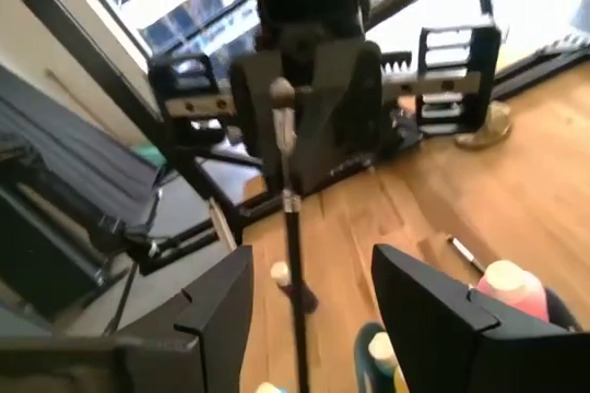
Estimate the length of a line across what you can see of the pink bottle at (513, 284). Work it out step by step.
Physical span ≈ 4.9 cm
Edges: (486, 272), (545, 300)
Apparent span = √((545 − 486)² + (300 − 272)²) = 65 px
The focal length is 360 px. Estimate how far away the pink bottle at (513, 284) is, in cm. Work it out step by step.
Distance from the camera = focal length × physical span ÷ apparent span = 360 × 4.9 ÷ 65 = 27.1 cm
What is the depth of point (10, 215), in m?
2.34
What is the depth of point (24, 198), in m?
2.44
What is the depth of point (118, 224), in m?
0.76
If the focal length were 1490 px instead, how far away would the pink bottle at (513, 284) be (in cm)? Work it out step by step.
Distance from the camera = focal length × physical span ÷ apparent span = 1490 × 4.9 ÷ 65 = 112.3 cm
